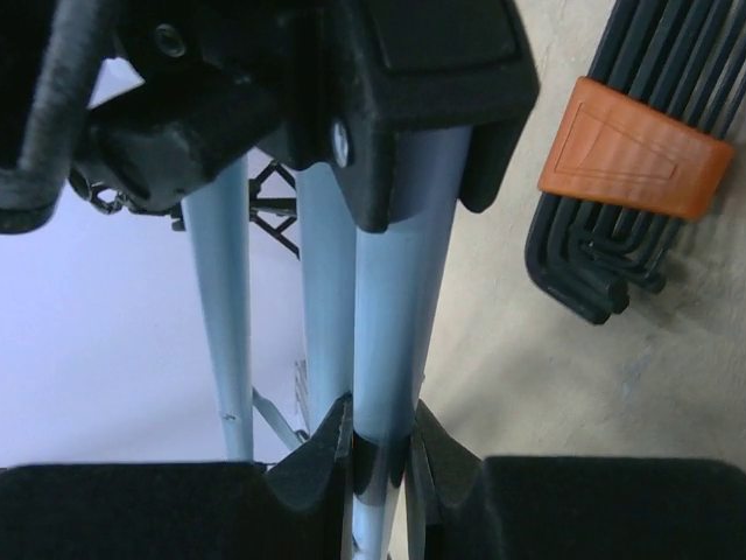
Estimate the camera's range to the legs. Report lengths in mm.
137 millimetres
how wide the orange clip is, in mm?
22 millimetres
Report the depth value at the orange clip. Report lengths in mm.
118 millimetres
